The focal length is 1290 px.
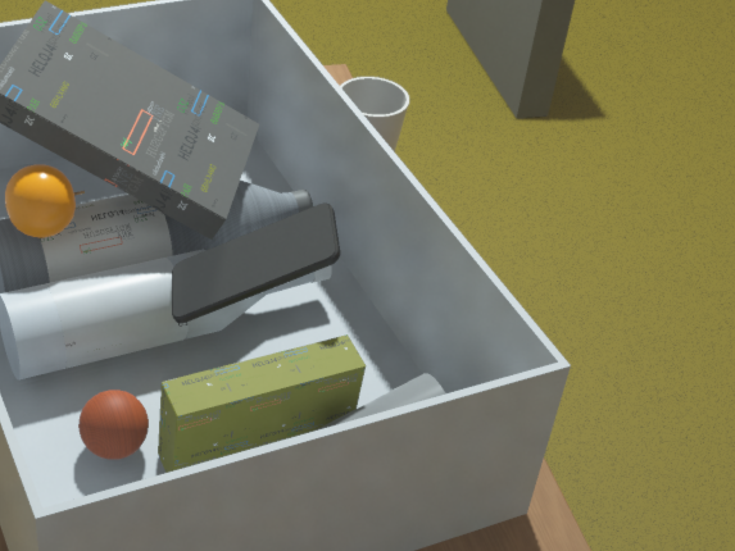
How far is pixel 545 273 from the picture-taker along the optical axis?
89.76 inches

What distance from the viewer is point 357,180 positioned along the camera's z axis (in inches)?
47.74

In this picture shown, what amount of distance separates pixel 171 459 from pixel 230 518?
15.0 cm

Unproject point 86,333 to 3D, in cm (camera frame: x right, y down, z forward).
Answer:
(-23.9, 5.0, 109.0)

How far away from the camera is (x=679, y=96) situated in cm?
278.4

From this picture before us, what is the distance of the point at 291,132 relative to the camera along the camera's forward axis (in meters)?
1.334

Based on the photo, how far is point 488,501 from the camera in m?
1.029

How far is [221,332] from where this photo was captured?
3.896 feet

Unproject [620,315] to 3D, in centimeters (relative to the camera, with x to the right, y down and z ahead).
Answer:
(42.8, 6.9, 221.5)

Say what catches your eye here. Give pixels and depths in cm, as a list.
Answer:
- bottle (105, 315): 109.5 cm
- book (122, 119): 114.6 cm
- phone (254, 263): 108.3 cm
- box (257, 401): 101.2 cm

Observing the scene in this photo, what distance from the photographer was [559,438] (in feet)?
6.494

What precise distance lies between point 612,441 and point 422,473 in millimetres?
1084

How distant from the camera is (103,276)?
3.662 feet

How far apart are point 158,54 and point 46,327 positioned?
38.5 cm

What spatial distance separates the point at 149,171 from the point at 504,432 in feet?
1.272
